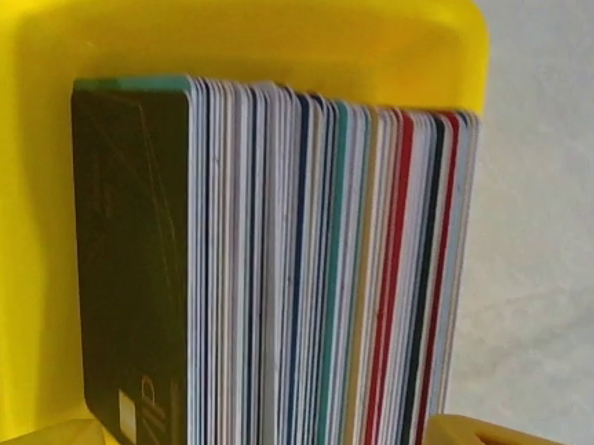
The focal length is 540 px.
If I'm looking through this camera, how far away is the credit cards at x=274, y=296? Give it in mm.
About 98 millimeters.

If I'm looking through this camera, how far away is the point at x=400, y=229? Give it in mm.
About 97 millimeters.

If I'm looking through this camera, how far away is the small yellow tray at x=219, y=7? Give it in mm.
About 97 millimeters.

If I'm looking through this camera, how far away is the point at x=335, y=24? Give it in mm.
About 105 millimeters.

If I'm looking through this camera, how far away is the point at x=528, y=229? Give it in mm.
About 152 millimeters.

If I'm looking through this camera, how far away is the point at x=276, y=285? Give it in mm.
About 97 millimeters.

